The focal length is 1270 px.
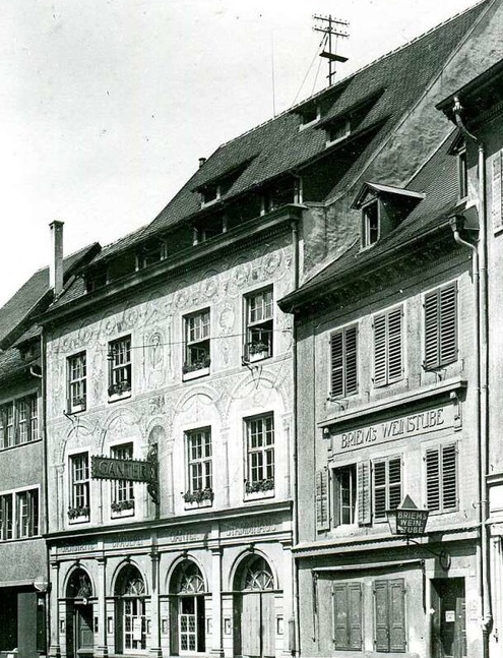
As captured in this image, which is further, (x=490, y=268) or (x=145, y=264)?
(x=145, y=264)

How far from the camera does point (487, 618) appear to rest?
1859 centimetres

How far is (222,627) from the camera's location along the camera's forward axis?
966 inches

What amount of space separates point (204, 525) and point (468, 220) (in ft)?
28.6

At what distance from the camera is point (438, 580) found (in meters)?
19.9

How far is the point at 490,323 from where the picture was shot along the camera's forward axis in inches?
728

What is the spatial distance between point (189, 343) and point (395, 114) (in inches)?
234

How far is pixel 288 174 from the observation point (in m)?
24.6

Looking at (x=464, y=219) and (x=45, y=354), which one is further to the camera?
(x=45, y=354)

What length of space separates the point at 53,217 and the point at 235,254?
31.7 ft

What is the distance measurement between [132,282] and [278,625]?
24.1 ft

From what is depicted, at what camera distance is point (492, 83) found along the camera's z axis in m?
18.7

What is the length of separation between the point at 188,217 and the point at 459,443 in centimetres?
798

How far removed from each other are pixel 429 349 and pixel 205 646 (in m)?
8.61

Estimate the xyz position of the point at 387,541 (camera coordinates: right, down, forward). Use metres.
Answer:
(2.20, 3.43, 20.47)

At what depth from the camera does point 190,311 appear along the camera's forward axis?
25227mm

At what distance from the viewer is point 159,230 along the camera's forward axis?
74.8ft

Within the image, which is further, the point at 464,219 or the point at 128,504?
the point at 128,504

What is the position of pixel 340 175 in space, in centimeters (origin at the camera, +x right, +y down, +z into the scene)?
(174, -298, 2471)

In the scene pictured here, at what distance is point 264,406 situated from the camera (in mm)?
23784

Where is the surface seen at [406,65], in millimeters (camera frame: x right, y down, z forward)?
(3000, -5080, 24606)
